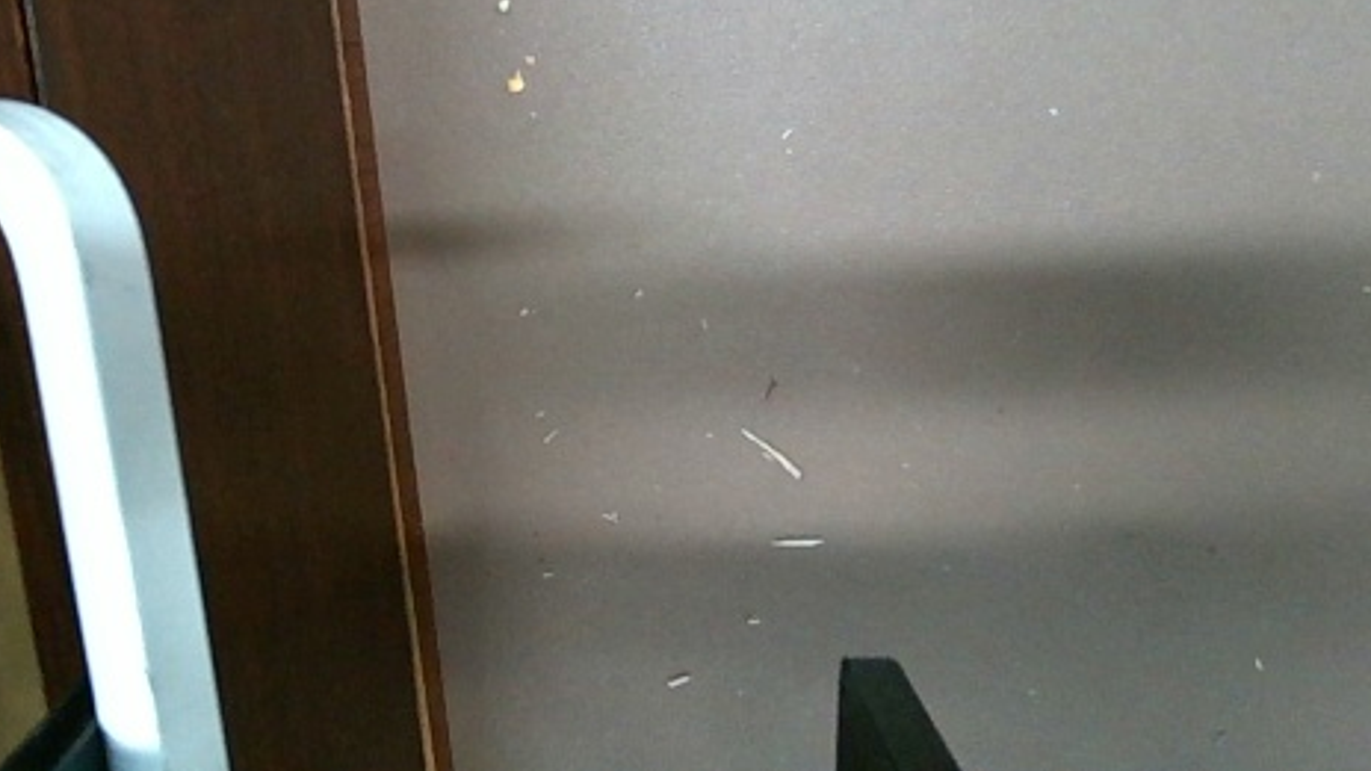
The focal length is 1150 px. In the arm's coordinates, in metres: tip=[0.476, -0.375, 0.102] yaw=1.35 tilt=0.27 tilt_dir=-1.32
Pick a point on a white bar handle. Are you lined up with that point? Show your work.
White bar handle: at (84, 423)
Going straight down, the gripper lands at: (645, 427)
Error right in the image ≈ -0.032 m
Error up in the image ≈ 0.053 m
Image right, in the arm's axes = (cos(yaw), sin(yaw)) = (cos(1.35), sin(1.35)) = (0.219, 0.976)
Image up, in the arm's axes = (-sin(yaw), cos(yaw)) = (-0.976, 0.219)
Move = error right × image right + error up × image up = -0.032 × (0.219, 0.976) + 0.053 × (-0.976, 0.219) = (-0.059, -0.020) m
Goal = tip + move = (0.476, -0.375) + (-0.059, -0.020) = (0.417, -0.395) m
Length of the move = √((-0.059)² + (-0.020)²) = 0.062 m
Lined up (within 0.02 m)? 0.062 ≥ 0.02, so no
